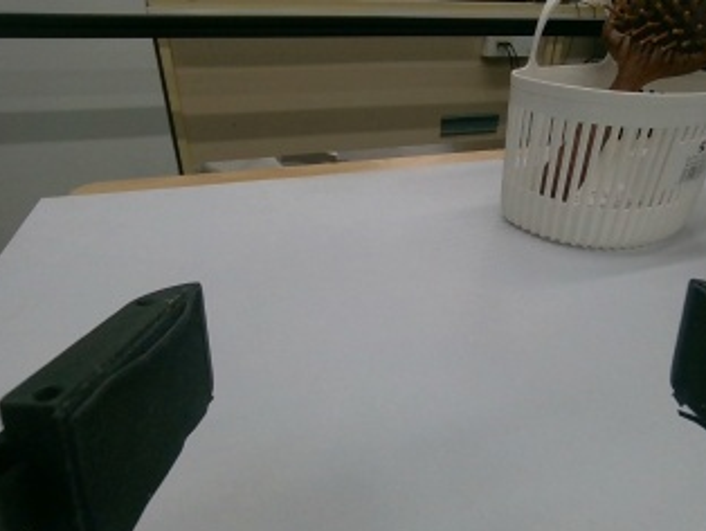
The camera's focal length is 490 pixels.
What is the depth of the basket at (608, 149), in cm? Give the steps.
Actual size ≈ 9.8 cm
Edge pixels: (604, 249), (625, 93)
Apparent size = sqrt((625 - 604)^2 + (249 - 93)^2) = 157 px
Depth = focal length * actual size / apparent size = 490 * 9.8 / 157 = 30.6 cm
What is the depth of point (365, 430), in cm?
18.9
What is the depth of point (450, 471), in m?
0.173
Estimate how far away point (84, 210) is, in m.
0.361
